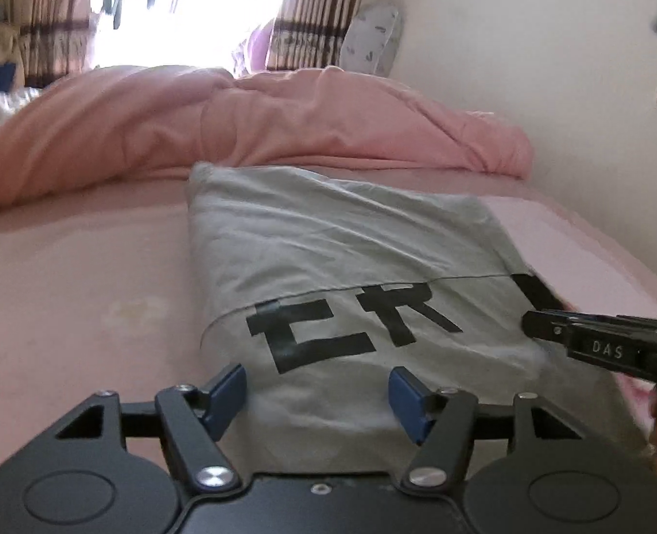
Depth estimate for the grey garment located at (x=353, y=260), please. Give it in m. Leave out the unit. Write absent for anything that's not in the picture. 0.219
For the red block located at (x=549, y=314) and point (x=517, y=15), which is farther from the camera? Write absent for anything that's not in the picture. absent
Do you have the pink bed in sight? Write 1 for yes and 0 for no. 1
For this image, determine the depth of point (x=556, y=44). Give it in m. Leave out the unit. 1.075
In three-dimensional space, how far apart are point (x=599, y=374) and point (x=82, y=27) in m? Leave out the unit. 2.359
